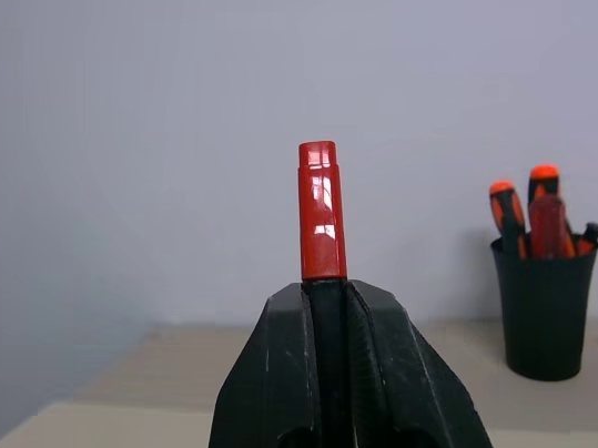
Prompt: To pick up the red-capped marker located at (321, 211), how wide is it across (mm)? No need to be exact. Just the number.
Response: 10

